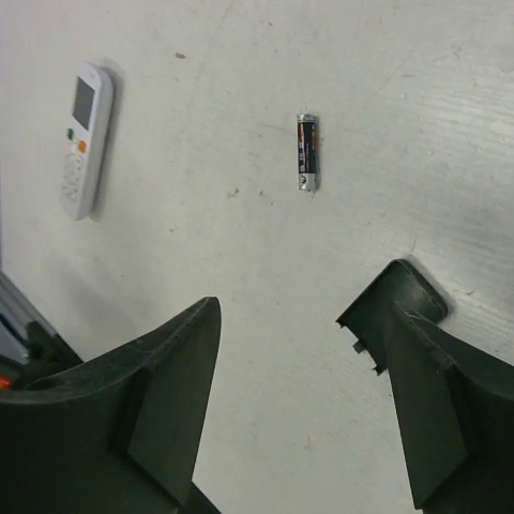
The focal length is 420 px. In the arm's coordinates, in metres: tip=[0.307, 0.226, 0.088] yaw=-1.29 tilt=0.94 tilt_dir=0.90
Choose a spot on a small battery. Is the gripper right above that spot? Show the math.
Small battery: at (306, 122)
Where the gripper would land: (404, 274)
Offset right in the picture: about -0.060 m
Offset up in the picture: about 0.079 m
Picture right, in the arm's axes = (cos(yaw), sin(yaw)) = (cos(-1.29), sin(-1.29)) = (0.277, -0.961)
Picture up, in the arm's axes = (-sin(yaw), cos(yaw)) = (0.961, 0.277)
Move = offset right * picture right + offset up * picture up = -0.060 * (0.277, -0.961) + 0.079 * (0.961, 0.277) = (0.059, 0.080) m
New position = tip + move = (0.307, 0.226) + (0.059, 0.080) = (0.366, 0.306) m
Length of the move = sqrt(0.059^2 + 0.080^2) = 0.099 m
Lined up (within 0.02 m)? 0.099 >= 0.02, so no
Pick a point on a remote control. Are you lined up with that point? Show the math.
Remote control: at (92, 104)
Where the gripper would land: (404, 274)
Offset right in the picture: about -0.282 m
Offset up in the picture: about 0.113 m
Picture right, in the arm's axes = (cos(yaw), sin(yaw)) = (cos(-1.29), sin(-1.29)) = (0.277, -0.961)
Picture up, in the arm's axes = (-sin(yaw), cos(yaw)) = (0.961, 0.277)
Move = offset right * picture right + offset up * picture up = -0.282 * (0.277, -0.961) + 0.113 * (0.961, 0.277) = (0.030, 0.302) m
New position = tip + move = (0.307, 0.226) + (0.030, 0.302) = (0.337, 0.528) m
Length of the move = sqrt(0.030^2 + 0.302^2) = 0.303 m
Lined up (within 0.02 m)? 0.303 >= 0.02, so no
